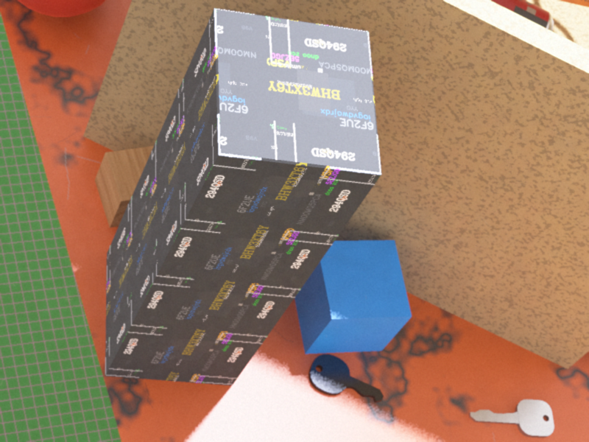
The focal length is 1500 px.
(1) Which is the closer of the two, the spot at [582, 37] or the cube at [353, 298]?
Solution: the cube at [353, 298]
(2) Which is closer: the box at [239, 196], the spot at [355, 345]?
Solution: the box at [239, 196]
(3) Under 2 m from the camera, the spot at [465, 202]? Return a boolean.
Solution: true
(4) Work out how far the key at [339, 378] is from the camera's viewpoint.
Solution: about 0.79 m
(5) How much larger is the depth of the spot at [103, 161] than that of the spot at [303, 269]?
Solution: about 0.13 m
(6) i need the depth for the spot at [372, 227]
Solution: about 0.80 m
(7) For this image, determine the depth of the spot at [57, 101].
Solution: about 0.83 m
